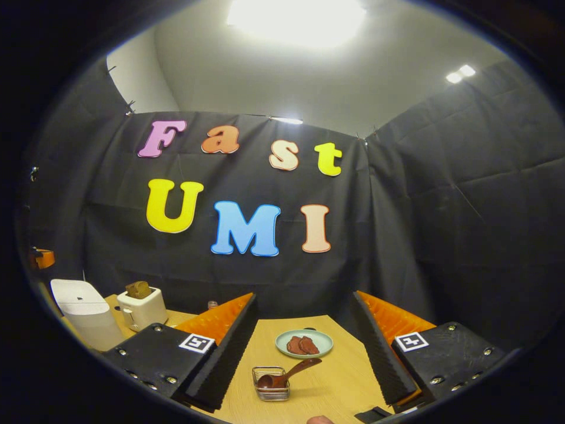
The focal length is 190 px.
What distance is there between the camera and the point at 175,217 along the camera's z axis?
936 mm

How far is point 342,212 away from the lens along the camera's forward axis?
111.7 centimetres

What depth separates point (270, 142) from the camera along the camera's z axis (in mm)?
1177

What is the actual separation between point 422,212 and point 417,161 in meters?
0.34

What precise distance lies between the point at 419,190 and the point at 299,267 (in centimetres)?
81.5

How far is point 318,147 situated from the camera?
1258 millimetres

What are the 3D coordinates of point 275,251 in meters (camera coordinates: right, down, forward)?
(-0.039, 0.241, 1.003)

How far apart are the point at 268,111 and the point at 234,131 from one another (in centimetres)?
186.2

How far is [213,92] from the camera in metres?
2.18

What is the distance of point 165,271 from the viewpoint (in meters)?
0.86

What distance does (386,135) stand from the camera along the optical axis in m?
1.13

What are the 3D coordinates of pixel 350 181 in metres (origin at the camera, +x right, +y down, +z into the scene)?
(0.452, -0.238, 1.206)

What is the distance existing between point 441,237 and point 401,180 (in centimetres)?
47.6

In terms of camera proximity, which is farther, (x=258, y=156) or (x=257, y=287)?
(x=258, y=156)

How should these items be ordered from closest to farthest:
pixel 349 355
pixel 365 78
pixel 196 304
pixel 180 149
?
pixel 349 355 → pixel 196 304 → pixel 180 149 → pixel 365 78

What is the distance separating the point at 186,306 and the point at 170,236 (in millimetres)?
446

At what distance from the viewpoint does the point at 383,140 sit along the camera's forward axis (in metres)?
1.16

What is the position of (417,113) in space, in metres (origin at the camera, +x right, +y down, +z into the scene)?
(0.832, -0.732, 0.819)

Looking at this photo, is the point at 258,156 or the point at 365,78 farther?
the point at 365,78

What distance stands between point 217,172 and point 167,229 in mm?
469

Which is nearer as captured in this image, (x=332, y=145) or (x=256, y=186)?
(x=256, y=186)

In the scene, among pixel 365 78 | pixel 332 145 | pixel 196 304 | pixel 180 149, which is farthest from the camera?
pixel 365 78

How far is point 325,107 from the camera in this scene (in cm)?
231.3
